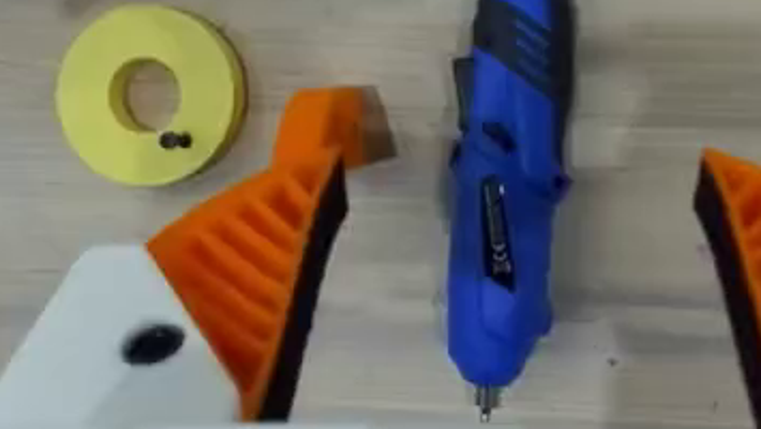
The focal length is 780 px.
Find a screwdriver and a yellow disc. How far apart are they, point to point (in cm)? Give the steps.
Screwdriver: at (517, 69), depth ≈ 34.8 cm
Yellow disc: at (140, 33), depth ≈ 38.0 cm
Offset in the image plane ≈ 18.3 cm
Depth offset = 38.0 − 34.8 = 3.2 cm
Distance = √(offset in the image plane² + depth offset²) = √(18.3² + 3.2²) = 18.6 cm
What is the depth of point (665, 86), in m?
0.383
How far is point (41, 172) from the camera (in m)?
0.400
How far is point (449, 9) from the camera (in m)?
0.387
